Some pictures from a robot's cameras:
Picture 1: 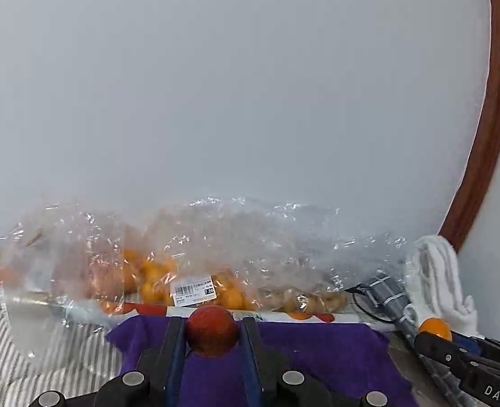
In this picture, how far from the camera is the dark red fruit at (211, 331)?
0.106 meters
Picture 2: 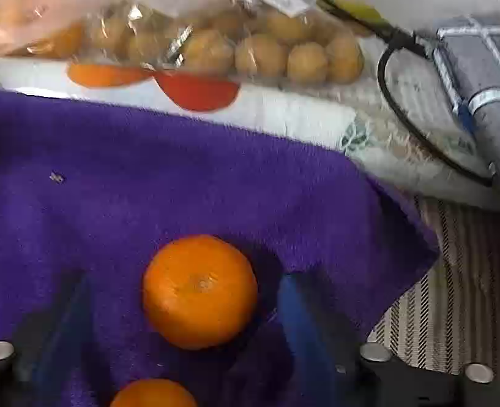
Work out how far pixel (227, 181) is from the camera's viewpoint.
0.141 meters
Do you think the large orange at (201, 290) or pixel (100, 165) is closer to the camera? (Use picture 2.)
the large orange at (201, 290)
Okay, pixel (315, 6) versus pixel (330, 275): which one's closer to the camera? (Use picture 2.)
pixel (330, 275)
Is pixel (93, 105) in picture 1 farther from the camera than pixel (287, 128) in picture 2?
yes
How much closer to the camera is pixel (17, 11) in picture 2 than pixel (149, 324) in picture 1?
0.104 meters
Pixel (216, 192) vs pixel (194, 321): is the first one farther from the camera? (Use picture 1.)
yes
